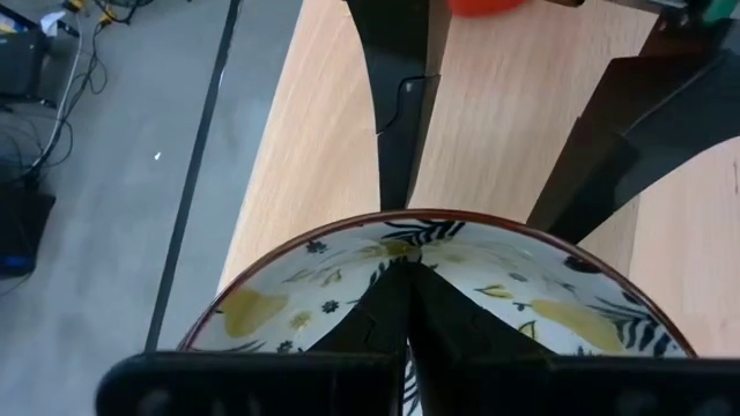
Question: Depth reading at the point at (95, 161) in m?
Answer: 1.96 m.

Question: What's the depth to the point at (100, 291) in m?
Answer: 1.69 m.

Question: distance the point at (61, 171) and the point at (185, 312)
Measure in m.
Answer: 1.30 m.

